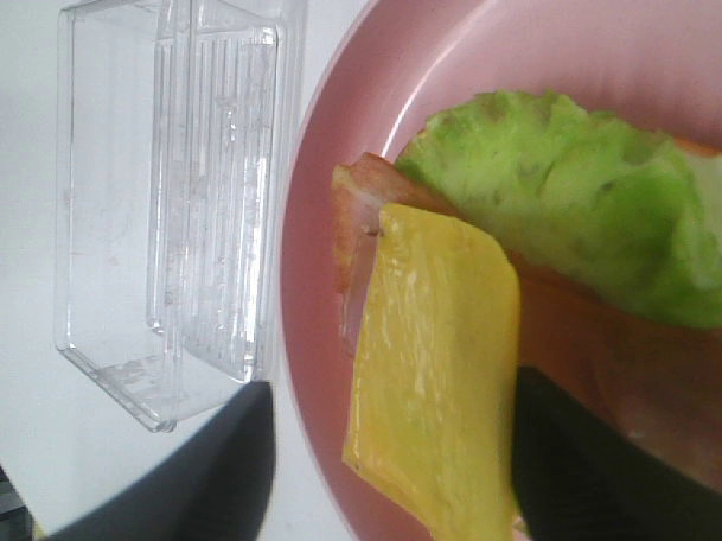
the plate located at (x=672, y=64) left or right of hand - right
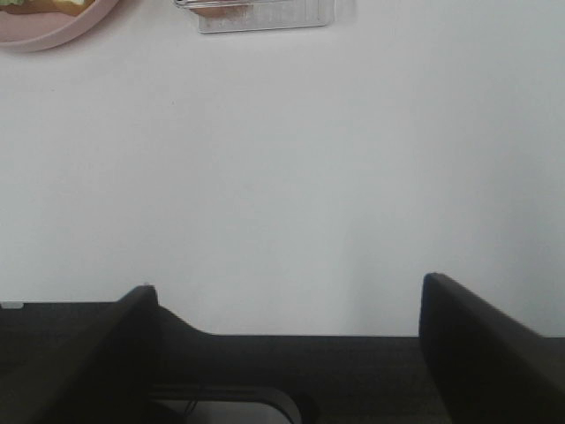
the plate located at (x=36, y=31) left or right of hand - left
